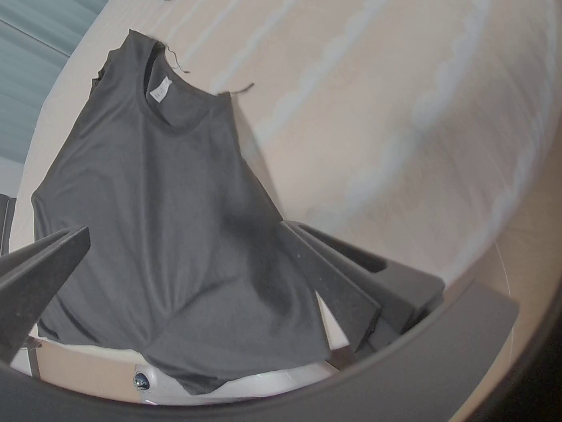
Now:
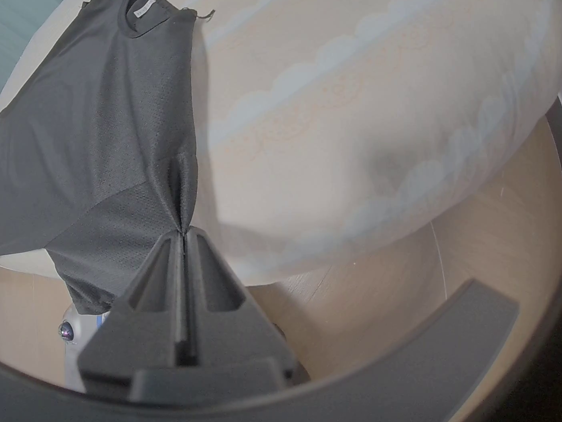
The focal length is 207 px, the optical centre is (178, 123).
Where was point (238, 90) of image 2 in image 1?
[308, 198]
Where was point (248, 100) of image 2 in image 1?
[321, 209]
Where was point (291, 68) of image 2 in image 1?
[355, 170]
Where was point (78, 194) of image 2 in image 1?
[160, 304]
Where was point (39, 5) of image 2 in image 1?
[41, 73]
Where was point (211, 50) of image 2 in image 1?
[265, 149]
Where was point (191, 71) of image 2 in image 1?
[252, 177]
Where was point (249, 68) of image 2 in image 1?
[314, 173]
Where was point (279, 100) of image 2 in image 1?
[350, 207]
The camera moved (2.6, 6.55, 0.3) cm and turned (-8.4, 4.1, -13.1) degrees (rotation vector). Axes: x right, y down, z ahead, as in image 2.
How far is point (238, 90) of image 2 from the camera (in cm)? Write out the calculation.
In image 1: (308, 198)
Lens distortion: too large to triangulate
Estimated depth ≈ 12.2 cm
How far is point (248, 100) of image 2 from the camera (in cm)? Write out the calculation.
In image 1: (321, 209)
Lens distortion: too large to triangulate
Estimated depth ≈ 11.4 cm
